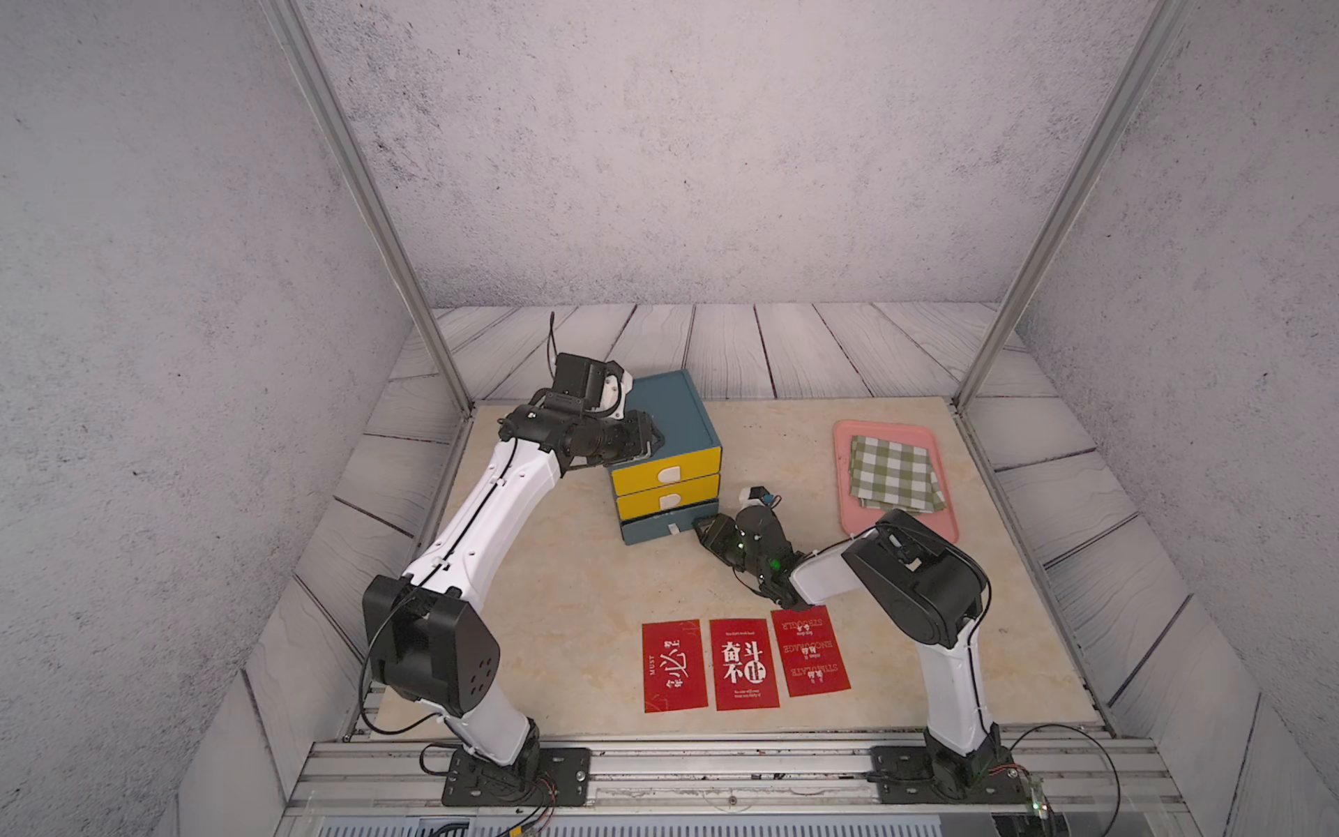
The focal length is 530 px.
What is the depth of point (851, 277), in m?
1.03
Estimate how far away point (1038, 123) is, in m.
0.83
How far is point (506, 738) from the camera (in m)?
0.62
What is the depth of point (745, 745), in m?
0.78
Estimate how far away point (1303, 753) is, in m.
0.58
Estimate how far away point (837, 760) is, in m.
0.77
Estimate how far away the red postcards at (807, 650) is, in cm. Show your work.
Physical span ~ 10.0 cm
Edges: (778, 657), (836, 643)
Apparent span = sqrt((836 - 778)**2 + (657 - 643)**2) = 60 px
Depth = focal length * physical span / apparent span = 530 * 10.0 / 60 = 88.3 cm
